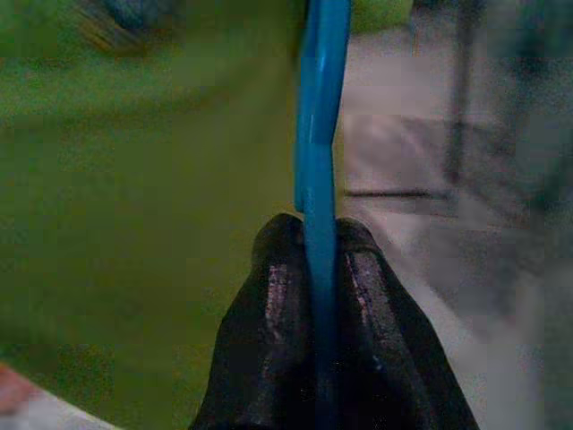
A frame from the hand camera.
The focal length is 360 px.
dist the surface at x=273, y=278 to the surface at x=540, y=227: 97 cm
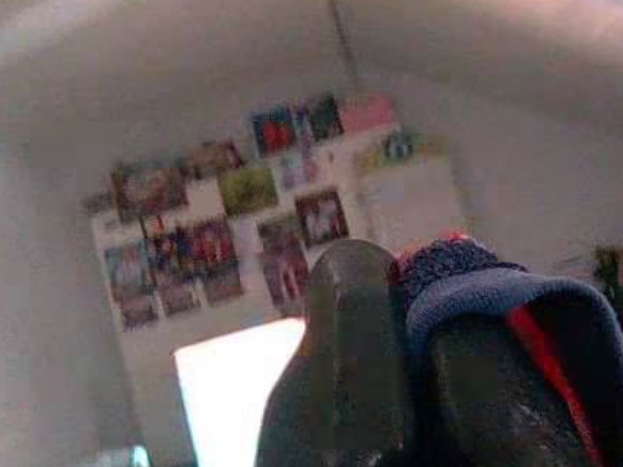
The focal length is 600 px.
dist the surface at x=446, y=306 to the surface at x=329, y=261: 2 cm
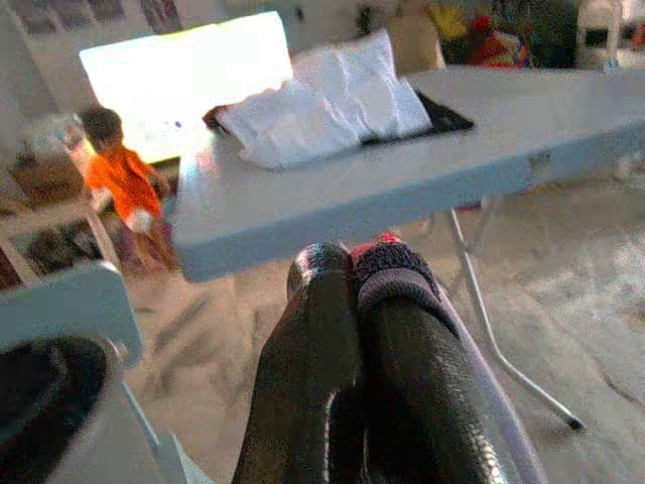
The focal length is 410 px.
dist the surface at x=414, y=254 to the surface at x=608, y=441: 96 cm
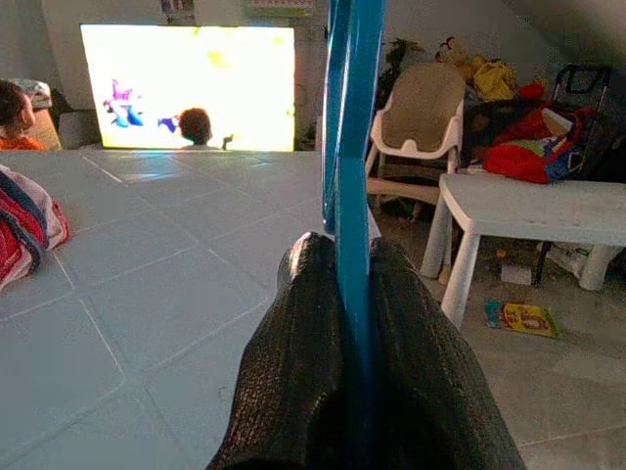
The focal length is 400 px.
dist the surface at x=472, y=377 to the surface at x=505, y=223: 117 cm
